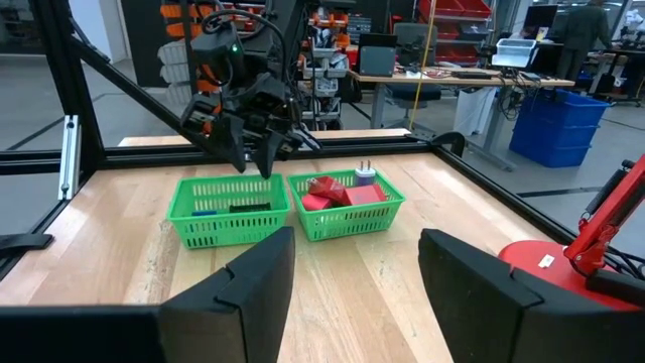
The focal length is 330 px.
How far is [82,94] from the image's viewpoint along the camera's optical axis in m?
0.55

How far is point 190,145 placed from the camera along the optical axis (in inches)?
27.06

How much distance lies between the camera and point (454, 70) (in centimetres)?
264.8

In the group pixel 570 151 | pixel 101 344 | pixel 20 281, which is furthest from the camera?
pixel 570 151

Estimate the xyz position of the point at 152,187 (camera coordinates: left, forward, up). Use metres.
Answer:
(0.301, 0.569, -0.006)

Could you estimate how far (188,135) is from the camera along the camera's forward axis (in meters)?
0.63

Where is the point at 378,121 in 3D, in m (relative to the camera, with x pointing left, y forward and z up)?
(-0.443, 2.659, 0.505)

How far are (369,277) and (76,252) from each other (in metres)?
0.37

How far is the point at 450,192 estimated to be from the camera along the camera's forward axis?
24.02 inches

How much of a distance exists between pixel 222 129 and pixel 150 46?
4149mm

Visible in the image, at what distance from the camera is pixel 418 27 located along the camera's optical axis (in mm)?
2793

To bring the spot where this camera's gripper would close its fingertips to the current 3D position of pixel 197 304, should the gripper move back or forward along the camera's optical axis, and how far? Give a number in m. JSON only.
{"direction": "back", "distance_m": 0.051}

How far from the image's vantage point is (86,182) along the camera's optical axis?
1.885ft

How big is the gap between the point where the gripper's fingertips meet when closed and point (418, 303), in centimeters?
29.9

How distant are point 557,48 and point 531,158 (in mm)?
2189

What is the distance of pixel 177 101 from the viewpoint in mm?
2574

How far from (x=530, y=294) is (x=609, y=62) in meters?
6.90

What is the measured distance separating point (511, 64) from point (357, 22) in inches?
83.64

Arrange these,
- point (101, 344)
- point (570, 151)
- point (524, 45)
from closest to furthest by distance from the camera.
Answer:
1. point (101, 344)
2. point (524, 45)
3. point (570, 151)

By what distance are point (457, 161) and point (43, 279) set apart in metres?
0.71

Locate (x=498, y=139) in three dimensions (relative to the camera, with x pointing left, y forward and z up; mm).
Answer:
(-1845, 3428, 463)

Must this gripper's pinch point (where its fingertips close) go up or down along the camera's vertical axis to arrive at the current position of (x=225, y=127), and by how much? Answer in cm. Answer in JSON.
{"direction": "up", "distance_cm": 9.4}

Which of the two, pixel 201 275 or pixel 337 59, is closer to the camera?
pixel 201 275

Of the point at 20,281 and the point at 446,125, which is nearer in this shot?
the point at 20,281

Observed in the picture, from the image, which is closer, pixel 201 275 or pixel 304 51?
pixel 201 275

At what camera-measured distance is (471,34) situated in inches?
184.58

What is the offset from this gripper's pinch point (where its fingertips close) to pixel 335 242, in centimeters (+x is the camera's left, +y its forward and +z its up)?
(-0.5, 35.0, -6.5)
